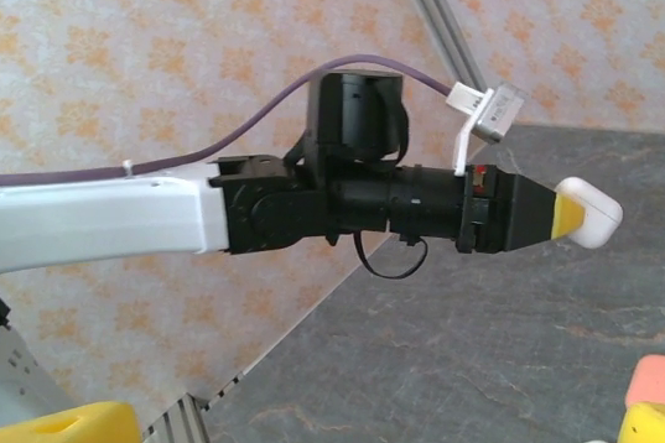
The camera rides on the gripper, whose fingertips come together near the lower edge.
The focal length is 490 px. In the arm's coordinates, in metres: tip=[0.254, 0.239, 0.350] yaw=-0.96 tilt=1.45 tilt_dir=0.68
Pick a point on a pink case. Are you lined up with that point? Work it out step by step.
Pink case: pixel (663, 379)
Where the gripper would land, going straight down: below the image
Gap right in the image ≈ 0.084 m
Gap up in the image ≈ 0.201 m
Image right, in the arm's axes = (cos(yaw), sin(yaw)) = (cos(-0.96), sin(-0.96)) = (0.574, -0.819)
Image up, in the arm's axes = (-sin(yaw), cos(yaw)) = (0.819, 0.574)
Move = gap right · image right + gap up · image up = 0.084 · (0.574, -0.819) + 0.201 · (0.819, 0.574) = (0.213, 0.047) m
Goal = tip + move = (0.254, 0.239) + (0.213, 0.047) = (0.467, 0.286) m
Distance to move = √(0.213² + 0.047²) = 0.218 m
Lined up (within 0.02 m)? 0.218 ≥ 0.02, so no
